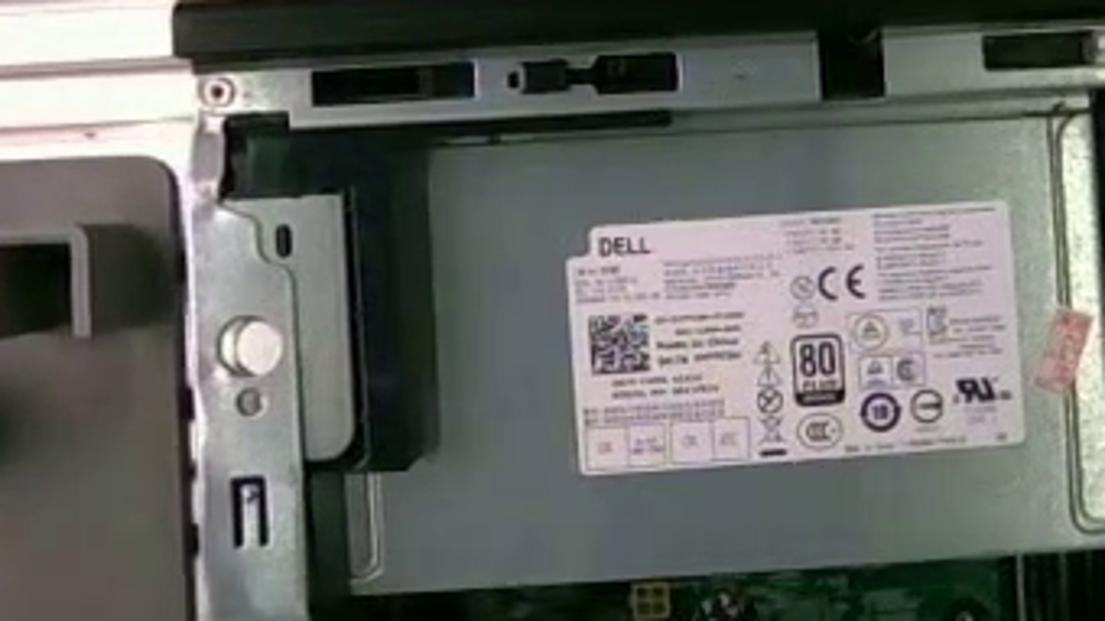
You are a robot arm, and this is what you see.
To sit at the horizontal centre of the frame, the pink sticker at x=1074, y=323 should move left.
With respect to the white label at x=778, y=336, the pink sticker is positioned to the right in the frame.
